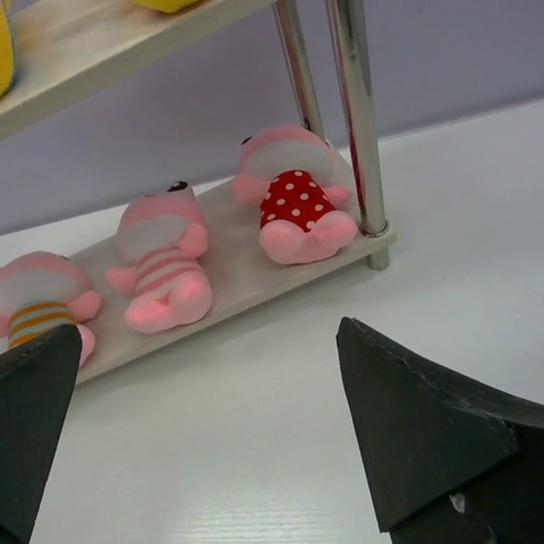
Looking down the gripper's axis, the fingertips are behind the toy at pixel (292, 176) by 30cm.
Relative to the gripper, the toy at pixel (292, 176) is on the right.
